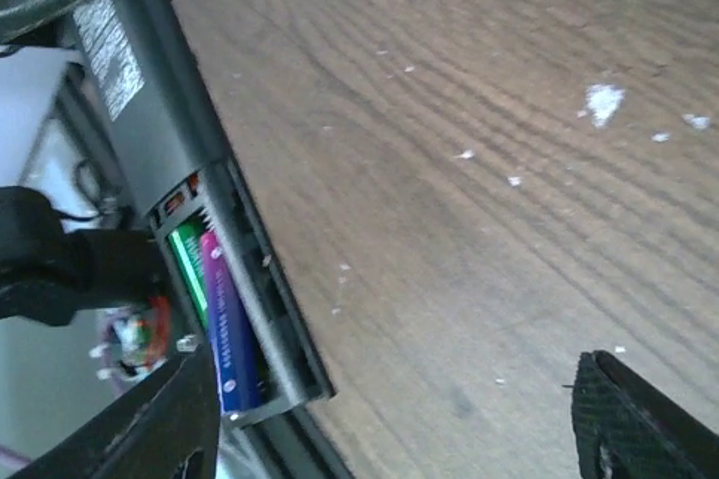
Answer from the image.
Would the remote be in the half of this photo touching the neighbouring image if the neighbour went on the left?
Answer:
yes
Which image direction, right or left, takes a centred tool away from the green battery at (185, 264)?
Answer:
right
